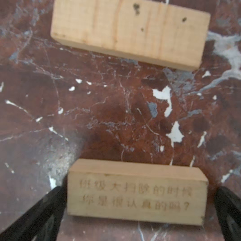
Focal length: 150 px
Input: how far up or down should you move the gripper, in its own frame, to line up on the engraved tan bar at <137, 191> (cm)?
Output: Jog 1.2 centimeters up.
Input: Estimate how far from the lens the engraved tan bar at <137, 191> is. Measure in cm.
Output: 8.2 centimeters or so.
